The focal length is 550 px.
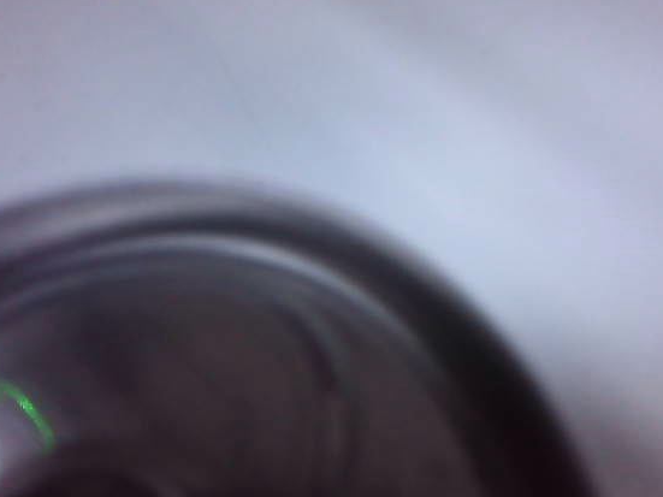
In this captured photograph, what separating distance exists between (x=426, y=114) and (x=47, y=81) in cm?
15.7

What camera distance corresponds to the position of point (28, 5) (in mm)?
261

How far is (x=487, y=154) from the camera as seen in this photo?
191mm

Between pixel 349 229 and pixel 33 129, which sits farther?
pixel 33 129

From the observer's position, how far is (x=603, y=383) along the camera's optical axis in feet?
0.480

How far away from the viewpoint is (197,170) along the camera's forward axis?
19.9cm

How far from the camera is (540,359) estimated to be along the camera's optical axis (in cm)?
15.1

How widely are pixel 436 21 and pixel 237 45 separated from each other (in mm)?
86

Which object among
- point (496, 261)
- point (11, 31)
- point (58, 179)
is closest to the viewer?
point (496, 261)

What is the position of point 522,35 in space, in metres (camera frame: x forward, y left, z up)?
(0.222, -0.079, 0.088)

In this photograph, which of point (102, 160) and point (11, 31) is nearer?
point (102, 160)

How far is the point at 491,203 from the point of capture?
180mm

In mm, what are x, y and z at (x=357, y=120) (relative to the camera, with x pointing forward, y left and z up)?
(205, -10, 48)

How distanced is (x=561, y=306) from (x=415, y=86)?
0.337 ft

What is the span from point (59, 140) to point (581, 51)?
0.207 meters

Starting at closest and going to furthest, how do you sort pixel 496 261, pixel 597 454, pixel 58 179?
pixel 597 454
pixel 496 261
pixel 58 179

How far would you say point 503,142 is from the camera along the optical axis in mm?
193

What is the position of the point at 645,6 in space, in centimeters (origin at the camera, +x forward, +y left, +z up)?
(22.6, -13.4, 10.3)

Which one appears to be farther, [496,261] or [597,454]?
[496,261]

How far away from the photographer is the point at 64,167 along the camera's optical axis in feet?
0.673

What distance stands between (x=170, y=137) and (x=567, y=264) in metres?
0.147

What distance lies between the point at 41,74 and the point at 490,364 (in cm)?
21.3

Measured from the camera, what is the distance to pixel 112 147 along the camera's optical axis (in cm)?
20.8
